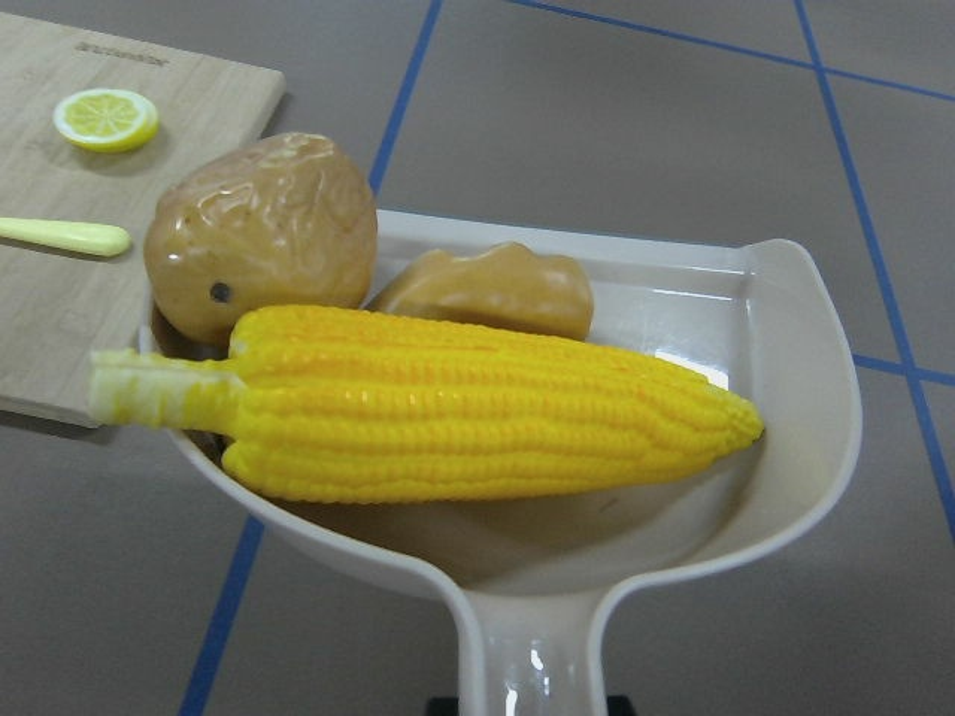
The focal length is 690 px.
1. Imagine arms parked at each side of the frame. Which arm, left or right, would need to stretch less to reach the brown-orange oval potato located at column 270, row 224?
left
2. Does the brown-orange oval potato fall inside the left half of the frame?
yes
